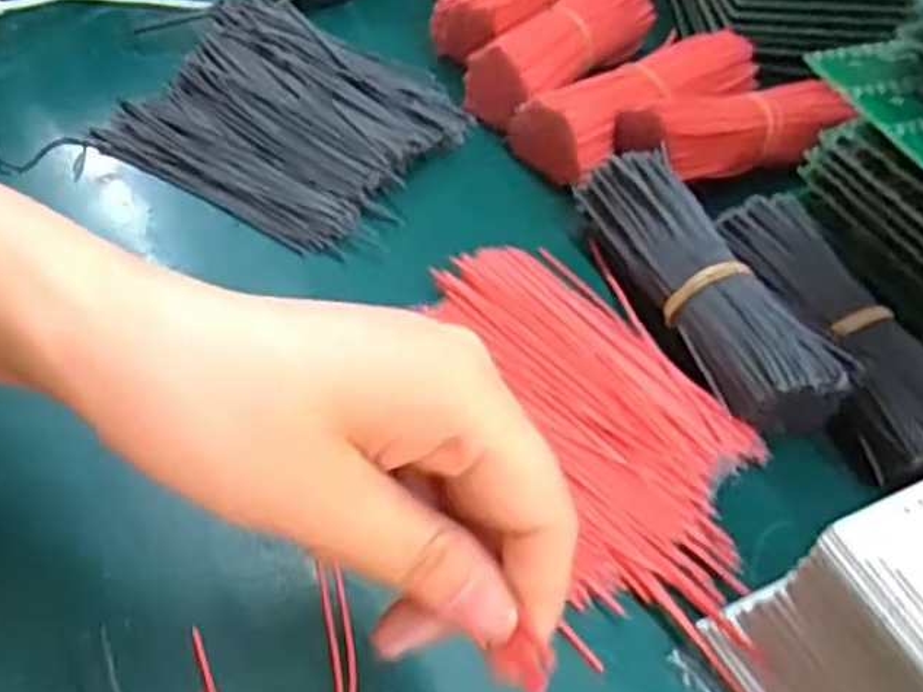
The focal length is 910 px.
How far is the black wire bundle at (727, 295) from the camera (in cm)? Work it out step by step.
Opposite edges: (592, 172), (821, 429)
Real size ~ 13.0 cm
Size in the image = sqrt((821 - 592)**2 + (429 - 172)**2) = 344 px
Depth = focal length * real size / size in the image = 910 * 13.0 / 344 = 34.4 cm
